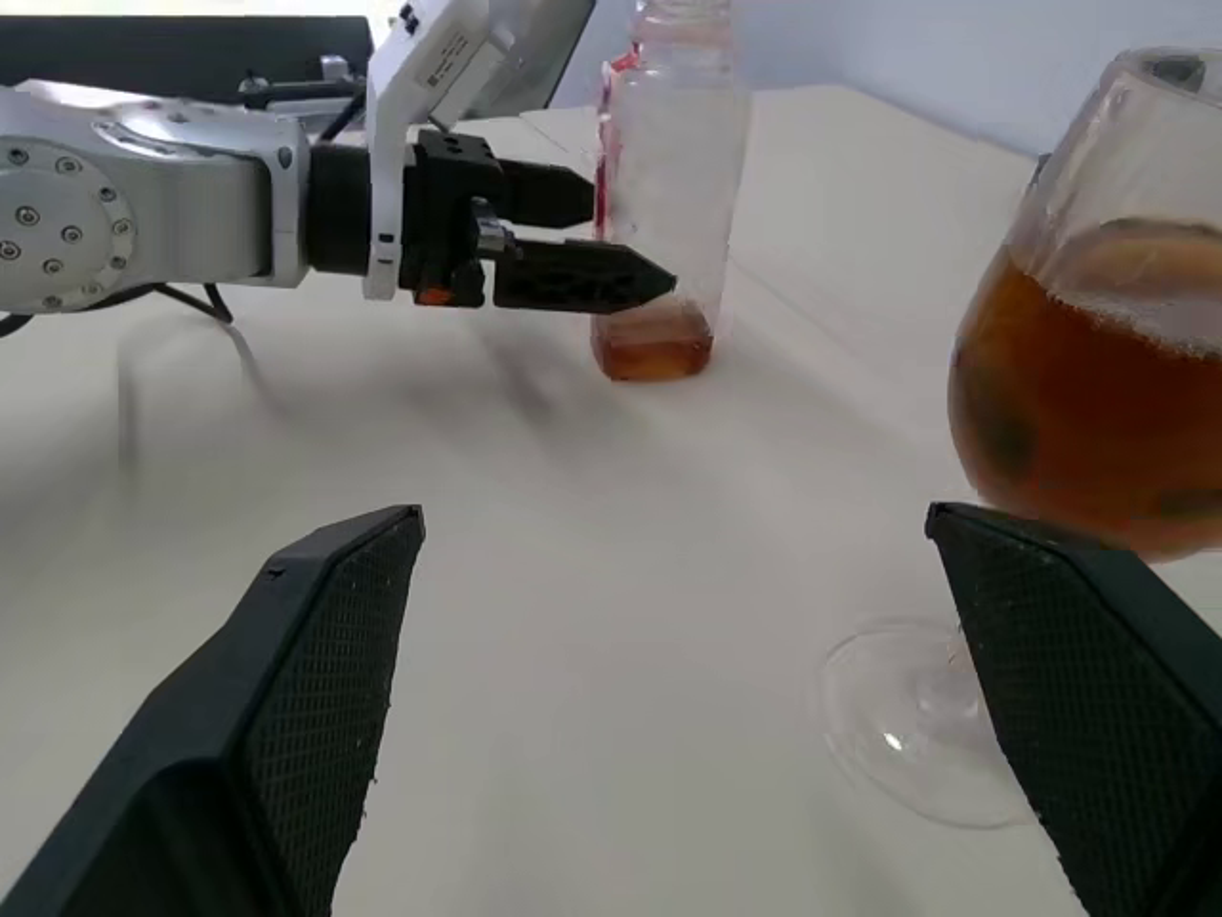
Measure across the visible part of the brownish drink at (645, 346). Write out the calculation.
Real span ≈ 5.4 cm
Edges: (598, 360), (709, 328)
Span in the image = √((709 − 598)² + (360 − 328)²) = 116 px
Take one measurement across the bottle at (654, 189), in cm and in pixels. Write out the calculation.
Real span ≈ 5.8 cm
Edges: (599, 187), (736, 192)
Span in the image = √((736 − 599)² + (192 − 187)²) = 137 px
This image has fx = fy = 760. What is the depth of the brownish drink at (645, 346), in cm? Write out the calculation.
Distance = focal length × real span ÷ span in the image = 760 × 5.4 ÷ 116 = 35.4 cm
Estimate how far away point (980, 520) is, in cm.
9.2
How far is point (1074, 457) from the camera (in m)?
0.13
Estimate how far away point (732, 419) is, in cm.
34.2
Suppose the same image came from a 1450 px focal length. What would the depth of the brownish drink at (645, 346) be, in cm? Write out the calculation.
Distance = focal length × real span ÷ span in the image = 1450 × 5.4 ÷ 116 = 67.5 cm
